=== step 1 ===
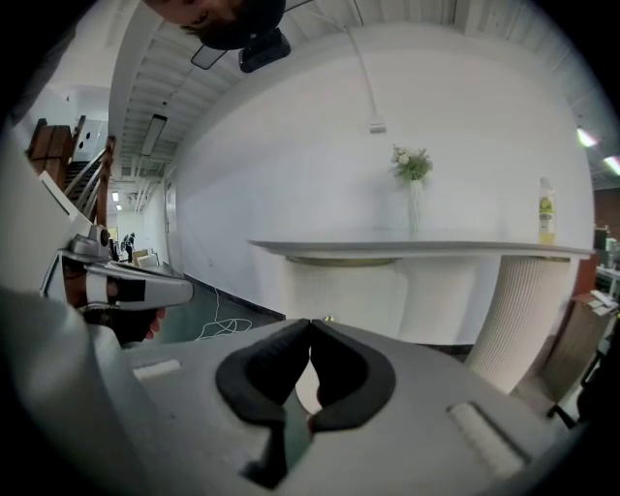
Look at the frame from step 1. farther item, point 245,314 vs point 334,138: point 245,314
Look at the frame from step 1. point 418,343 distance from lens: 66 cm
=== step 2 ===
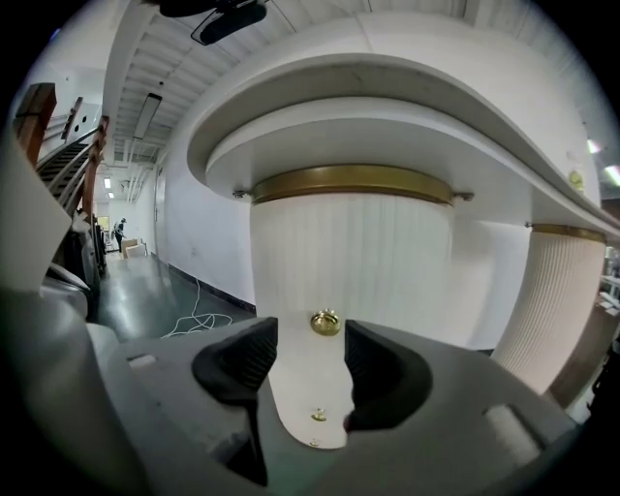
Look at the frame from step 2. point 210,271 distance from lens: 121 cm
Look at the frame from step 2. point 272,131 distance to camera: 8 cm
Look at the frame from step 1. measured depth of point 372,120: 62 cm
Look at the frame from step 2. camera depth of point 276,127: 8 cm
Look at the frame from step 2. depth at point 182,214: 142 cm
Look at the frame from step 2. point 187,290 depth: 130 cm
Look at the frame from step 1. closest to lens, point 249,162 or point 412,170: point 412,170
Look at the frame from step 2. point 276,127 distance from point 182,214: 205 cm
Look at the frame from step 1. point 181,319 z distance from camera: 112 cm
